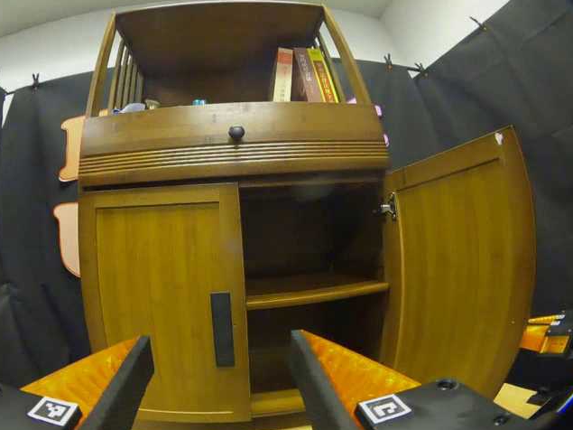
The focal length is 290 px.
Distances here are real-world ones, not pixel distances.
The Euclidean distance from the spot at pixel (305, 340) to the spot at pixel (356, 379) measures 5 cm.
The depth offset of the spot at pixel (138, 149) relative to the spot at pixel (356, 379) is 33 cm.
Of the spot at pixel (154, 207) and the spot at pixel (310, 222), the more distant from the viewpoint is the spot at pixel (310, 222).
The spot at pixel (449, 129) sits 116 cm from the camera.
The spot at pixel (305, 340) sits 14 cm from the camera.
